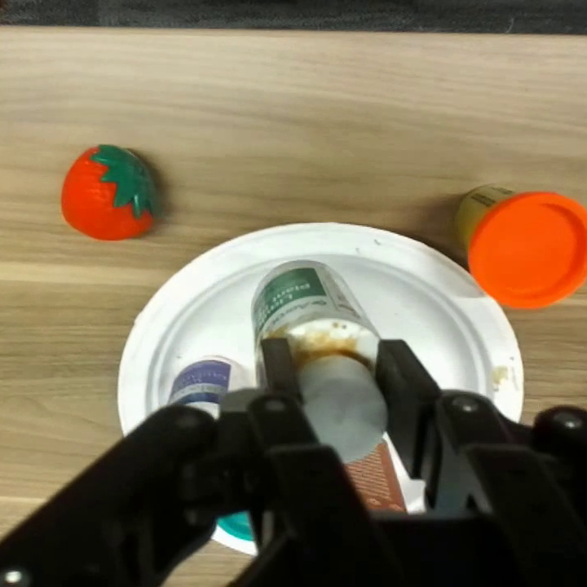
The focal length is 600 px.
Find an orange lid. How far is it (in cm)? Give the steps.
Location: (535, 248)
Edge pixels: (532, 191), (532, 308)
Apparent size = 308 − 191 = 117 px
Actual size ≈ 5.1 cm
Distance from the camera = focal length × actual size / apparent size = 600 × 5.1 / 117 = 26.2 cm
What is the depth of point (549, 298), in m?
0.259
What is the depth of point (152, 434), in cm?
11.4
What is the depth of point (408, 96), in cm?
28.4
